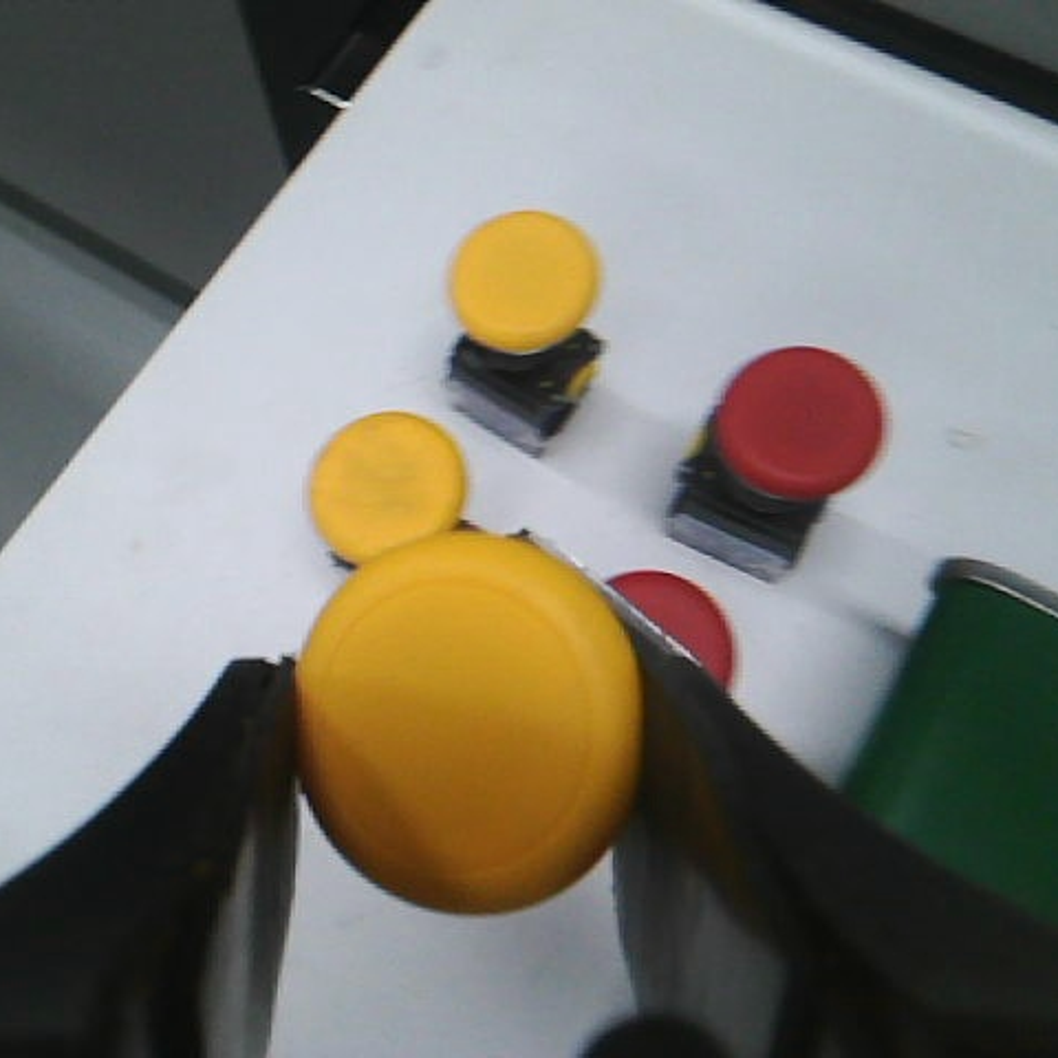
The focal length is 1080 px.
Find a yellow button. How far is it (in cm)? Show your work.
Pixel: (470, 719)
Endpoints: (461, 532), (480, 915)
Size in pixels = sqrt((480 - 461)^2 + (915 - 532)^2) = 383 px
Real size: about 3.9 cm
Depth = focal length * real size / size in pixels = 1080 * 3.9 / 383 = 11.0 cm
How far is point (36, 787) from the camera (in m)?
0.309
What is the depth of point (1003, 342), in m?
0.334
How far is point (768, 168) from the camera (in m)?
0.361
